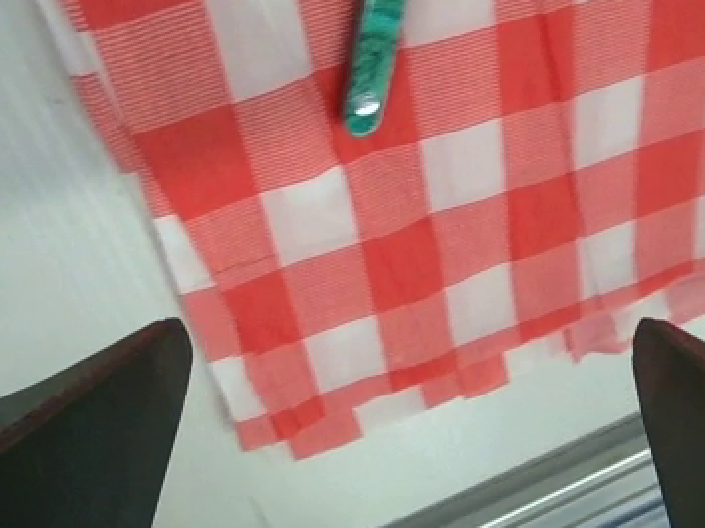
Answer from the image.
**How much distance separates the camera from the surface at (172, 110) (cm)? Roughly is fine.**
The surface at (172, 110) sits about 22 cm away.

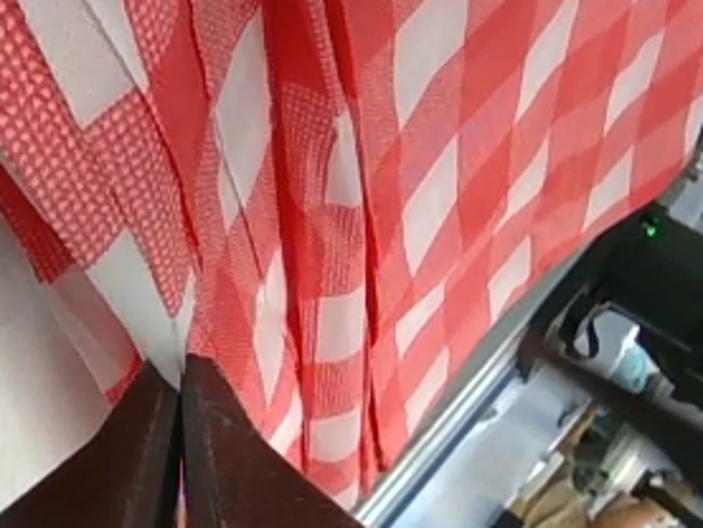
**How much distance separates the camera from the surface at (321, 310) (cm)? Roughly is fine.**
The surface at (321, 310) sits about 24 cm away.

